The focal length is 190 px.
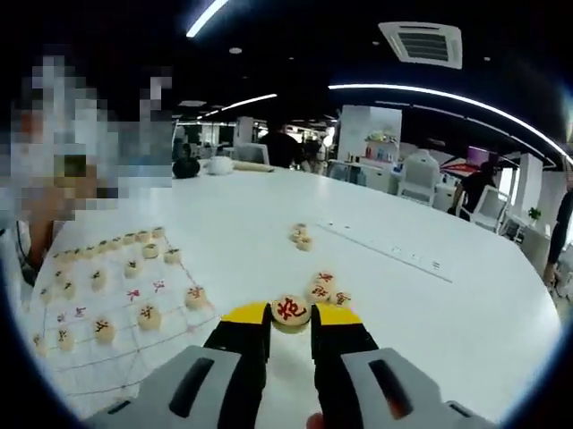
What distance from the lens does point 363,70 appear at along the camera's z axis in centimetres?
251.2

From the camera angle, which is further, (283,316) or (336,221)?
(336,221)

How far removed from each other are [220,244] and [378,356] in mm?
273

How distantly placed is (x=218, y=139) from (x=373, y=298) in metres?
5.838

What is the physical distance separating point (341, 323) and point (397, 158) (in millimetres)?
3955

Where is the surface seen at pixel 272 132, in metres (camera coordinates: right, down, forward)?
(-0.177, -0.844, 1.775)

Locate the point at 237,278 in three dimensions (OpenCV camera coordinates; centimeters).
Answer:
(-6.4, 7.6, 21.5)

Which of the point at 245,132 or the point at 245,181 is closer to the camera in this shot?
the point at 245,181

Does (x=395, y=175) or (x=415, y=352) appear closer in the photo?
(x=415, y=352)

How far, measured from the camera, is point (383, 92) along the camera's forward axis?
11.448 feet

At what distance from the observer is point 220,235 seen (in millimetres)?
310

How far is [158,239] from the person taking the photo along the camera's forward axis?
0.264m

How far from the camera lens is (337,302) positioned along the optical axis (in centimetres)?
17.7

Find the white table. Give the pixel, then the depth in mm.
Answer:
[430,304], 175 mm

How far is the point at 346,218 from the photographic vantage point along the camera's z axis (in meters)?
0.440

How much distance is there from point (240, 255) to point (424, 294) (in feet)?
0.889

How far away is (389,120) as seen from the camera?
321.0 cm

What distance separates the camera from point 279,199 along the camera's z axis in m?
0.537
